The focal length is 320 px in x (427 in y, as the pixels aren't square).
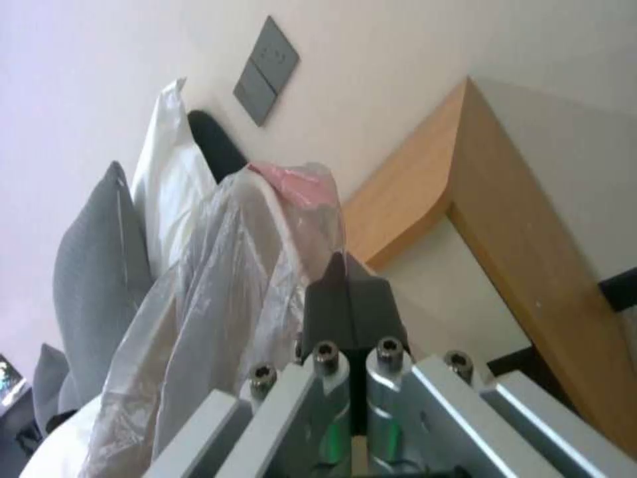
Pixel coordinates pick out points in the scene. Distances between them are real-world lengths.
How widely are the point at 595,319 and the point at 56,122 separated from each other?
61.50 inches

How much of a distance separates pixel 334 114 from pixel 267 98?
6.46 inches

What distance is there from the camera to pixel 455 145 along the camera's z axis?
0.369 meters

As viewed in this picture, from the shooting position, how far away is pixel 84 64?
3.104 ft

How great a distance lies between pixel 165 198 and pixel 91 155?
627 mm

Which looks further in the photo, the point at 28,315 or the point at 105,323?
the point at 28,315

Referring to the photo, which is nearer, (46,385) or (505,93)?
(505,93)

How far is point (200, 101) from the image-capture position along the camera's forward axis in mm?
829

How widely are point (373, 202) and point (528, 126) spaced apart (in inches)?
11.29

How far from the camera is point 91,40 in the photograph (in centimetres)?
89.0

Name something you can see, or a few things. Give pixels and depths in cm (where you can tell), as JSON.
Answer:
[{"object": "bag", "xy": [219, 279]}, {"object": "table", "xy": [425, 192], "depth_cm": 34.6}]

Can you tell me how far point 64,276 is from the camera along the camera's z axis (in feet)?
2.255

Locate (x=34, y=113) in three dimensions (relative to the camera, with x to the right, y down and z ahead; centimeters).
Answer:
(-104.0, -34.7, 117.0)

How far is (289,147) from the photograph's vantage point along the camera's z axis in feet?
2.538

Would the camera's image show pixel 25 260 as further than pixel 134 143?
Yes

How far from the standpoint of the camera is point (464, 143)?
1.292 ft

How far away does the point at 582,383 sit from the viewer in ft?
1.164

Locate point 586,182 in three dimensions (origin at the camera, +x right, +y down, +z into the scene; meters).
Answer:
(0.454, -0.073, 0.540)
